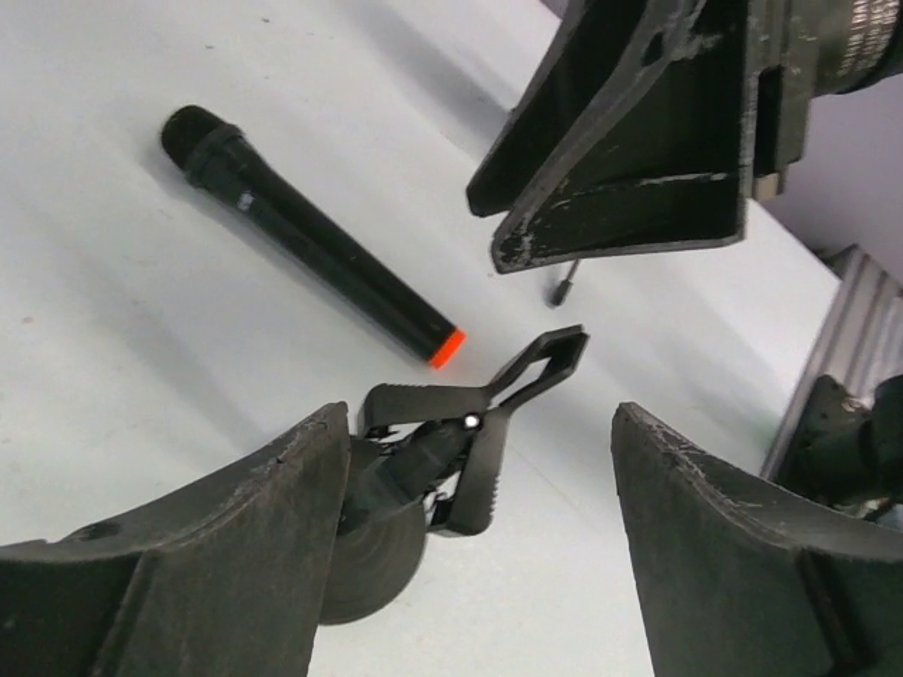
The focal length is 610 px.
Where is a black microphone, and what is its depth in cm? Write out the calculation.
Pixel: (205, 146)
Edges: (172, 117), (444, 364)
Apparent span = √((444 − 172)² + (364 − 117)²) = 367 px
True span ≈ 23.9 cm
Distance from the camera = focal length × true span ÷ apparent span = 610 × 23.9 ÷ 367 = 39.7 cm
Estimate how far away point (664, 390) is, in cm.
51.1
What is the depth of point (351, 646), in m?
0.346
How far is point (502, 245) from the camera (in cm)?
19.7
